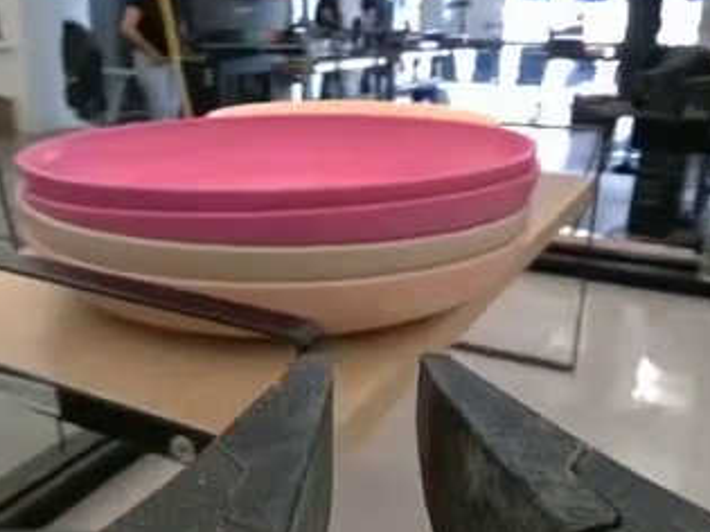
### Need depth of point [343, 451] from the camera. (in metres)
0.198 m.

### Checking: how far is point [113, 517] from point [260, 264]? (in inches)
8.9 in.

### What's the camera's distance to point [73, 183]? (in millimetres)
231 mm.

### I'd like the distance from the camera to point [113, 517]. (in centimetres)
37.3 cm.

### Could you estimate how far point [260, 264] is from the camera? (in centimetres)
21.8 cm.

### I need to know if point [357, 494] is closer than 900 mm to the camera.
Yep.

